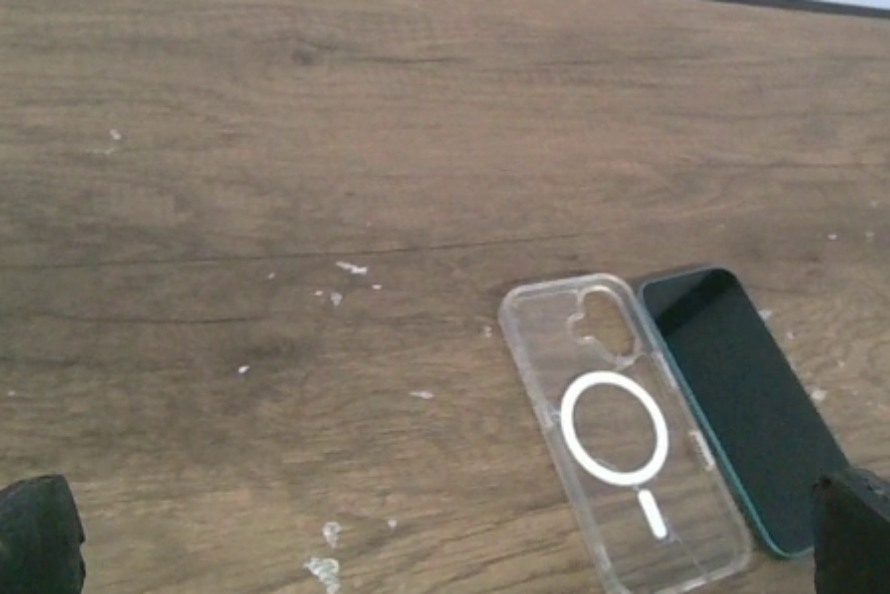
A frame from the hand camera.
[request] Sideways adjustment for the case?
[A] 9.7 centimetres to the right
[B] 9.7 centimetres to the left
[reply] A
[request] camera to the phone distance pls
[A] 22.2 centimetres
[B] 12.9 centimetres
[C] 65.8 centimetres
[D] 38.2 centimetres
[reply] D
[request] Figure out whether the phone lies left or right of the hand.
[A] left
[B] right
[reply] B
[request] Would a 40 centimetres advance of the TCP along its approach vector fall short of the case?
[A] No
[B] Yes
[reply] A
